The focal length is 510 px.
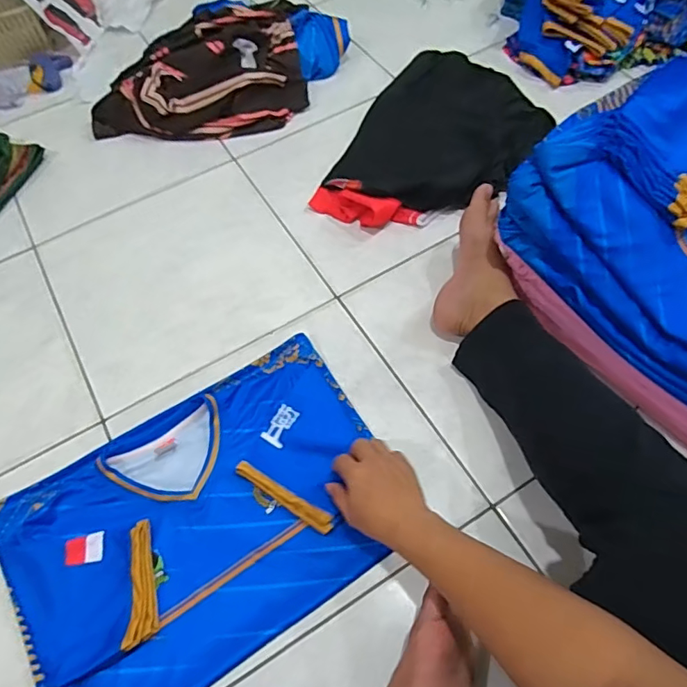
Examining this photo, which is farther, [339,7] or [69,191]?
[339,7]

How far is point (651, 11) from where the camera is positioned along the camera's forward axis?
106.3cm

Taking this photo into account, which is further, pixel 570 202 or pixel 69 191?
pixel 69 191

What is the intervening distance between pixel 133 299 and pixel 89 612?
0.47m

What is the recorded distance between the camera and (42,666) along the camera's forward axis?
59.2 centimetres

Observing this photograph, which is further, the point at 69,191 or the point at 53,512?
the point at 69,191

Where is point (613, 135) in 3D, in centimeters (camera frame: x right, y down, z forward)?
(32.9, -25.4, 62.3)

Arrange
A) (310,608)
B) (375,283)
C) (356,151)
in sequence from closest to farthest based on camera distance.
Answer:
(310,608) → (375,283) → (356,151)

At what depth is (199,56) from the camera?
1115 mm

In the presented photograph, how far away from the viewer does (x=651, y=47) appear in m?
1.10

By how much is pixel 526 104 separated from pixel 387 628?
0.99 metres

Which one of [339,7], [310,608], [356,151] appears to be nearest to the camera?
[310,608]

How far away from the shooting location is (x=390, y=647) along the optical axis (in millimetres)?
580

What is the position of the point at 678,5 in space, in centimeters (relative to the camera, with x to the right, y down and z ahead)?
(68.9, -69.5, 105.3)

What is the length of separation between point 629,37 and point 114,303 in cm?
115.4

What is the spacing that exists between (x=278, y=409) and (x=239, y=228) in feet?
1.24

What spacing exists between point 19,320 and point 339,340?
52.4cm

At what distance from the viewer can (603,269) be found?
2.092 feet

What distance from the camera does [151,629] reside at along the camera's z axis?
60.4cm

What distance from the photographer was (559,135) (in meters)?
0.63

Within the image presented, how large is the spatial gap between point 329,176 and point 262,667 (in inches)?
31.06

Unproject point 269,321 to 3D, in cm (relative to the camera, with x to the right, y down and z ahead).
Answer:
(-11.9, -3.4, 83.5)

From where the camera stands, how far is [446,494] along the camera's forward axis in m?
0.67
